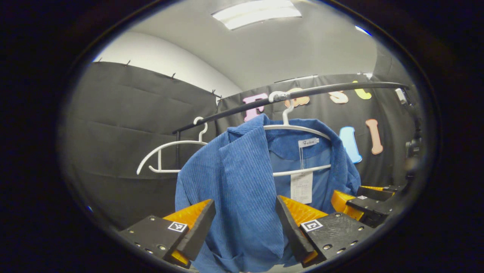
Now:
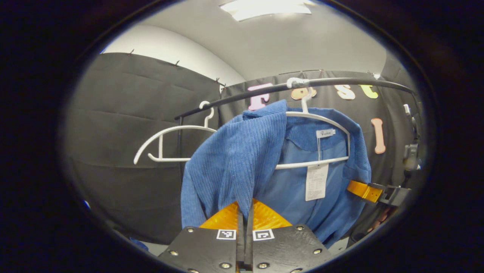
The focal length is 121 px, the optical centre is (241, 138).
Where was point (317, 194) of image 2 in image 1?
[303, 199]
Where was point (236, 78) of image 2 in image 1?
[232, 89]
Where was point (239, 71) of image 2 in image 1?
[236, 81]
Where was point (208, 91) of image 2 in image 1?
[204, 105]
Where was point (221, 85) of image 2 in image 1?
[217, 97]
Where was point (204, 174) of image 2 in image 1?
[193, 181]
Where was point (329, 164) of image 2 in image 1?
[314, 172]
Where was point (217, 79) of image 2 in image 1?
[213, 90]
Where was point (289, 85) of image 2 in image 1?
[271, 99]
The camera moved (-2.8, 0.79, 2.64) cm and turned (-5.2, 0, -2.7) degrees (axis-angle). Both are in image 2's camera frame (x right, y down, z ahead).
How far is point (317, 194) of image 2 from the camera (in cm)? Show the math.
In image 1: (303, 199)
Lens distortion: too large to triangulate
Depth by eye ≈ 19.1 cm
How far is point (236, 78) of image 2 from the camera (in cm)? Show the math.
In image 1: (232, 89)
Lens distortion: too large to triangulate
Depth by eye ≈ 231.0 cm
